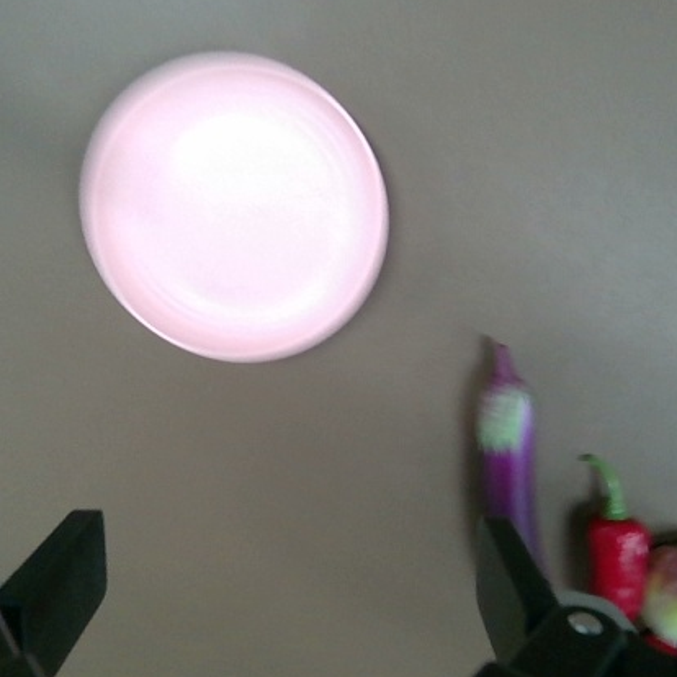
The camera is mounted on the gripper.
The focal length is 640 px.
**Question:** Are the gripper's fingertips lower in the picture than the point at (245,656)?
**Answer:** no

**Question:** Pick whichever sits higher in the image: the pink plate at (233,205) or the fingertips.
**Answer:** the pink plate at (233,205)

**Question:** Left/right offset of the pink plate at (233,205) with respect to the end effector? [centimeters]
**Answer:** 5.8 to the left

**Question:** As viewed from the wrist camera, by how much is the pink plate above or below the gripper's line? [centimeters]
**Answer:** 11.2 up

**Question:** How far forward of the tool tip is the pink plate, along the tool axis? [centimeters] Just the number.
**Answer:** 27.8

